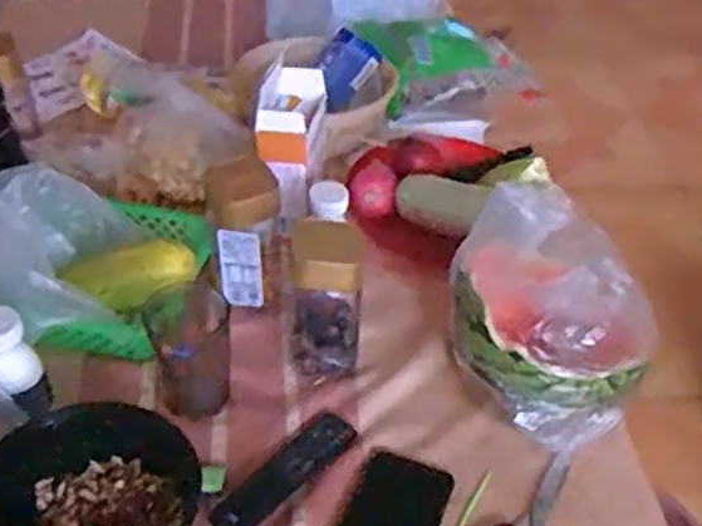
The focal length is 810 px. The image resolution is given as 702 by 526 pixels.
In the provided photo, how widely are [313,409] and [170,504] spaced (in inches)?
6.58

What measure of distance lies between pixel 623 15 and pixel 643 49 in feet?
0.66

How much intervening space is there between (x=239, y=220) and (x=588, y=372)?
348mm

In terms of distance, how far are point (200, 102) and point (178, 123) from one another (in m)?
0.04

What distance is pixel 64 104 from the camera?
3.708ft

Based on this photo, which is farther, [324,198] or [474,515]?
[324,198]

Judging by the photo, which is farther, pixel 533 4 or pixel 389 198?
pixel 533 4

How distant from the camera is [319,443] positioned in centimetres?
69.2

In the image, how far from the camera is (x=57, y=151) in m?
0.94

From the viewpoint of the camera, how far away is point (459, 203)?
0.90 meters

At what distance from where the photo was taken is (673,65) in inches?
86.61

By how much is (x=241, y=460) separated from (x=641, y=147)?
1.53m

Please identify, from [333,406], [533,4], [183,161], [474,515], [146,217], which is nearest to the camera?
[474,515]

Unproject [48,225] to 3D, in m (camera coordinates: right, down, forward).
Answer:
(-0.291, -0.035, 0.798)

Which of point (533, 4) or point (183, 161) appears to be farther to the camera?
point (533, 4)

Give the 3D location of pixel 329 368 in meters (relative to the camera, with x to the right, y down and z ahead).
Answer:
(-0.020, 0.101, 0.770)

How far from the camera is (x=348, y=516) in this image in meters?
0.66

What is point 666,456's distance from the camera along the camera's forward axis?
4.188ft

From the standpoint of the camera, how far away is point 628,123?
6.519 feet

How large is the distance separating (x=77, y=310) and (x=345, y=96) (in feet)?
1.61

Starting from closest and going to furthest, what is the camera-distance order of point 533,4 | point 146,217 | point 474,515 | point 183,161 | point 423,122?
point 474,515 < point 146,217 < point 183,161 < point 423,122 < point 533,4

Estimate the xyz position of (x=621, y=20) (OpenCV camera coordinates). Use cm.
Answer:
(77.9, -69.4, 238.5)

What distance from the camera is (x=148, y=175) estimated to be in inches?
38.01
